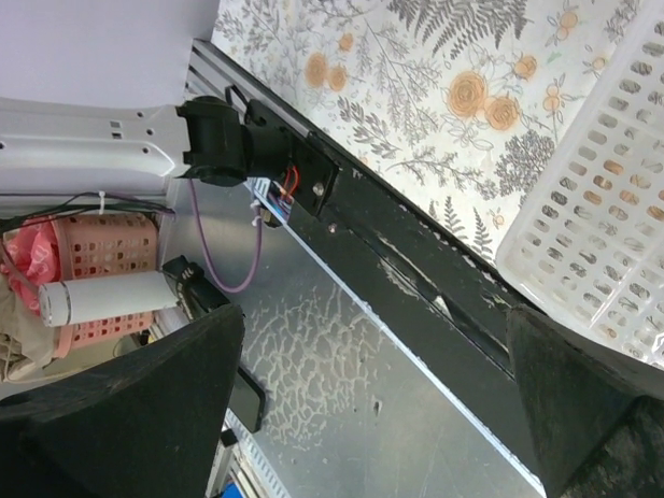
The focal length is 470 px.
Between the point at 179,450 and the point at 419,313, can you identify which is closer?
the point at 179,450

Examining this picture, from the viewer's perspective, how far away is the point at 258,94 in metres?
0.646

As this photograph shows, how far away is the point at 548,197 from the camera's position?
26.0cm

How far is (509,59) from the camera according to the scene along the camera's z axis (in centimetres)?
37.5

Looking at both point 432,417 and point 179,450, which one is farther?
point 432,417

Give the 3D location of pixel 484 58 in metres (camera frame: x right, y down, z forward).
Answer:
(0.132, -0.164, 0.392)

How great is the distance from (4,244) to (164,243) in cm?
24.6

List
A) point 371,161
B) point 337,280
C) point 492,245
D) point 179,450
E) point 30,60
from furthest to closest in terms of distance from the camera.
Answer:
point 30,60 > point 337,280 > point 371,161 > point 492,245 > point 179,450

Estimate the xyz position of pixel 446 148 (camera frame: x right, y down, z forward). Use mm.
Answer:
(107, -94, 429)

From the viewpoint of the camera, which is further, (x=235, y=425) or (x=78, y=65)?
(x=235, y=425)

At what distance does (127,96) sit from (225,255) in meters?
0.296

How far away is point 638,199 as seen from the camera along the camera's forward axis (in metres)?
0.225

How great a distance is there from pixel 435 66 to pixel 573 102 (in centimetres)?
13.9

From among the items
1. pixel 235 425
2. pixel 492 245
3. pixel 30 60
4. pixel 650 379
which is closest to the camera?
pixel 650 379

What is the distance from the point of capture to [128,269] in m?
0.900

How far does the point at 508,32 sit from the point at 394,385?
0.359 meters

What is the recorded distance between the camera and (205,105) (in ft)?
1.627

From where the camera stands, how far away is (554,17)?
1.130 ft

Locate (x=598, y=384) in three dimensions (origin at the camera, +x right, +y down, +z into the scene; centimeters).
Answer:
(5.1, 2.6, 8.3)

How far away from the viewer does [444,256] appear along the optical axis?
43.8 centimetres

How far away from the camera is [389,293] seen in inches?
19.37

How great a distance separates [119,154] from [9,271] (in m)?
0.515

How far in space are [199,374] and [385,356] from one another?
16.05 inches
